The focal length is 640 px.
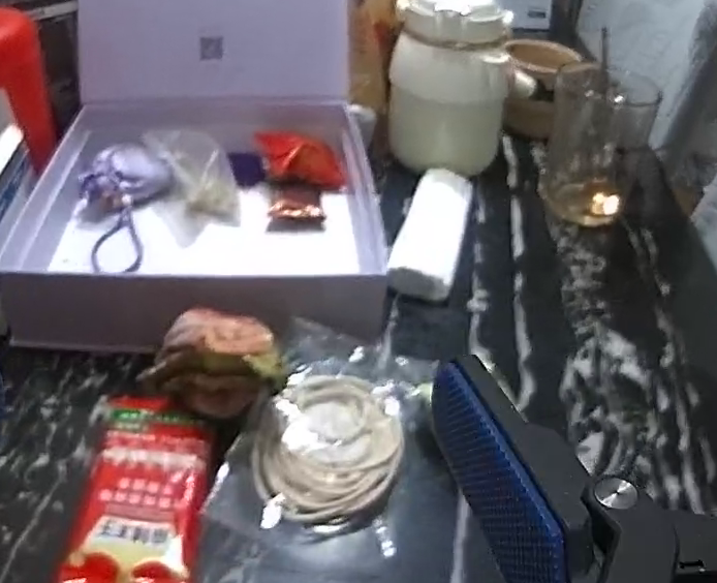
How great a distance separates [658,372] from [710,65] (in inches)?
14.92

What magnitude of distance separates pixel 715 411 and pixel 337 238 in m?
0.287

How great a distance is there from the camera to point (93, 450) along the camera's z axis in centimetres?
30.0

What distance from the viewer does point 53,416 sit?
31.2 centimetres

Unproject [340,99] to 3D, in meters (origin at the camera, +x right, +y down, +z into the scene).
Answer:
(-0.012, -0.154, 0.500)

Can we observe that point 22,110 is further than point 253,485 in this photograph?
Yes

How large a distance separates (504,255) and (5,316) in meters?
0.337

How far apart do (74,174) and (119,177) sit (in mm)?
43

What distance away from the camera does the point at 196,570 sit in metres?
0.261

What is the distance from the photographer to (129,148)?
1.543ft

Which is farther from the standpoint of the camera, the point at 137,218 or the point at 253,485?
the point at 137,218

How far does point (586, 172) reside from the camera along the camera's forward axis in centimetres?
46.3

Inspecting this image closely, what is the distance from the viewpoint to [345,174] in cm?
49.0

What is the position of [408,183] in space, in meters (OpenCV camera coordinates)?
(0.042, -0.087, 0.518)

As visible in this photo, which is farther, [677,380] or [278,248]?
[278,248]

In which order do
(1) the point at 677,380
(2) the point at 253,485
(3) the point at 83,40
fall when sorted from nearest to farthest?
(2) the point at 253,485, (1) the point at 677,380, (3) the point at 83,40

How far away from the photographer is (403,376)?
340mm

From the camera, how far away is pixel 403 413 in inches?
12.80

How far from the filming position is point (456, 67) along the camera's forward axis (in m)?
0.453

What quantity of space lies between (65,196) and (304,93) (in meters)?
0.206

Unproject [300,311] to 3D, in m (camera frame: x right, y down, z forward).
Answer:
(-0.032, 0.011, 0.348)

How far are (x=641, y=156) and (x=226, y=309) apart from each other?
1.089 ft

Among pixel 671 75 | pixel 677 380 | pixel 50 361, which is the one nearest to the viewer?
pixel 50 361
